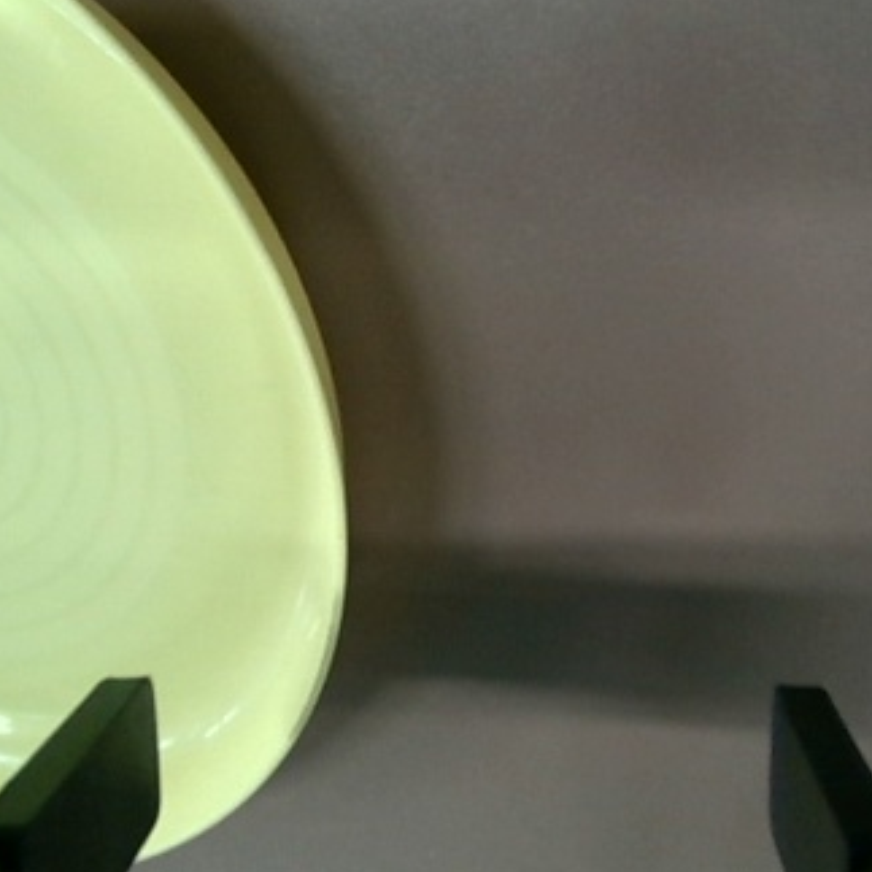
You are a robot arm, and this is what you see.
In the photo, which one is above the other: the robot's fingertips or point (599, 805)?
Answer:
The robot's fingertips appear above point (599, 805) in the photo.
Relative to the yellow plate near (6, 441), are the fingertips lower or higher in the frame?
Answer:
In the frame, the fingertips appear lower than the yellow plate near (6, 441).
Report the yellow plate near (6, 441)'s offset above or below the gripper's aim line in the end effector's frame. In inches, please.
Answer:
You'd move 1.6 in up.
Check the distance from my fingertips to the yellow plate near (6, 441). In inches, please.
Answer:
Around 3.6 in, I'd say.
